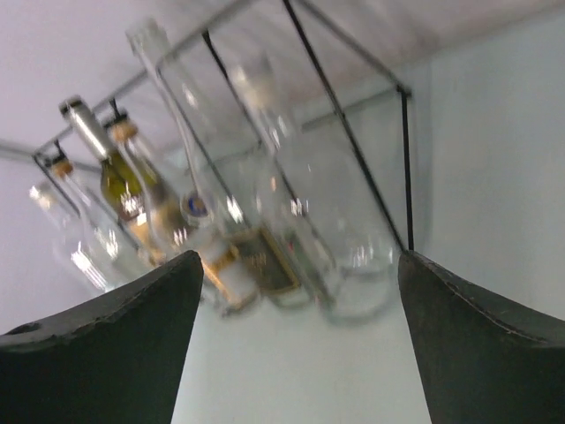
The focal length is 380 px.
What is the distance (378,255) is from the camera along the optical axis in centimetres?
40.0

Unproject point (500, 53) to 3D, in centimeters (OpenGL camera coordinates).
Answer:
(20.8, 15.2, -35.1)

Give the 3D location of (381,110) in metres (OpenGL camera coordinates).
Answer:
(0.114, 0.116, -0.429)

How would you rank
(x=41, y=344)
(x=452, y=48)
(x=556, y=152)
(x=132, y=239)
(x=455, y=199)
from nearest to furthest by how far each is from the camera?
(x=41, y=344)
(x=556, y=152)
(x=455, y=199)
(x=452, y=48)
(x=132, y=239)

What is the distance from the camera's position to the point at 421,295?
0.382ft

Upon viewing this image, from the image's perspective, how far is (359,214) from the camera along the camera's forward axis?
424mm

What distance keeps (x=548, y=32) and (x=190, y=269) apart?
0.377m

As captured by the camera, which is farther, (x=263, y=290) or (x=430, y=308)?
(x=263, y=290)

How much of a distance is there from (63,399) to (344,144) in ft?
1.377

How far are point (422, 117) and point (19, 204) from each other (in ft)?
2.688

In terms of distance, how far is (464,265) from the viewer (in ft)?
1.114

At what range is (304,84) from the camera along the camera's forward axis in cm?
50.6

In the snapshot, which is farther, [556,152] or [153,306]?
[556,152]

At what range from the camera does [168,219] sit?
455 millimetres

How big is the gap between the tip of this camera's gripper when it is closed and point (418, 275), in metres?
0.047

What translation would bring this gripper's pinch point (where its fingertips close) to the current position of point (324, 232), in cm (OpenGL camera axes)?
(4.4, -0.7, -30.4)

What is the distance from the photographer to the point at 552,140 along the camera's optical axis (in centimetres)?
31.0

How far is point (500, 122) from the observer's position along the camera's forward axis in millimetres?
341

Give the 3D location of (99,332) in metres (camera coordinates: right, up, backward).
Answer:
(-0.037, -0.024, -0.078)

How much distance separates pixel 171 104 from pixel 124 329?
28.9 cm

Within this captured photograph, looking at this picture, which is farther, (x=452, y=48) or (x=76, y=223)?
(x=76, y=223)

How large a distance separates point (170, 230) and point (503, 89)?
0.382 m

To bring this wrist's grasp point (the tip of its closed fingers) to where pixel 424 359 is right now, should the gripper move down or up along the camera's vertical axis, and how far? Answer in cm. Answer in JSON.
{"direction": "down", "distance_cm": 2.7}

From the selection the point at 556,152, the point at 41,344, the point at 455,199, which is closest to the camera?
the point at 41,344

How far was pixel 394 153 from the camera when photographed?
0.409 metres

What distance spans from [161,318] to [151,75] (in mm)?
281

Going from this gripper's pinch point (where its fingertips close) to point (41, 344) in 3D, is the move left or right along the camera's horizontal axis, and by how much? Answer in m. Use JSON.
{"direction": "left", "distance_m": 0.046}
